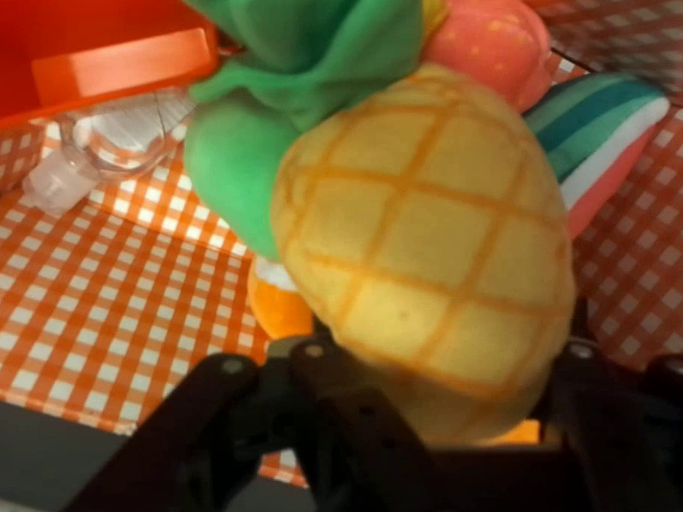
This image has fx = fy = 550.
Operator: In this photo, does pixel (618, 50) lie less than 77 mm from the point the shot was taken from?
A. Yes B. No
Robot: B
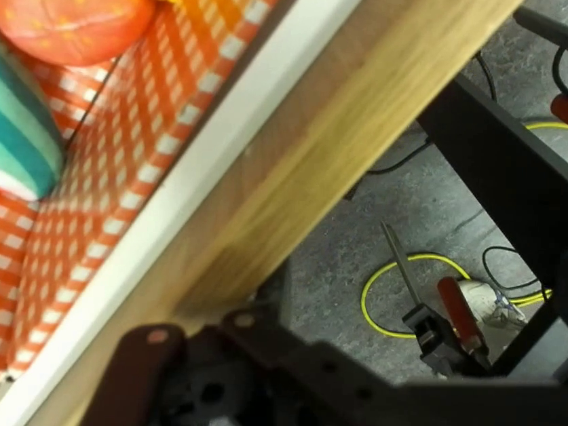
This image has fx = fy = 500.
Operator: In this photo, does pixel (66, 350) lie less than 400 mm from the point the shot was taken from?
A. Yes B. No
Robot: A
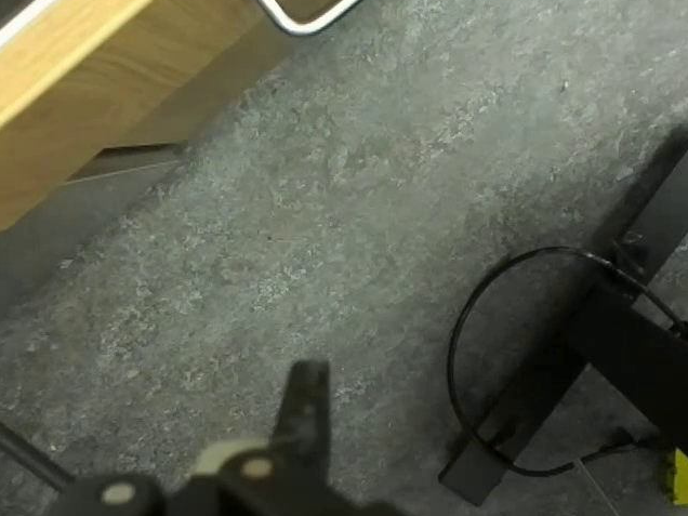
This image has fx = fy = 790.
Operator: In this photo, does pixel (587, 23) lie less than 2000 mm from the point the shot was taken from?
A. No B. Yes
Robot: B
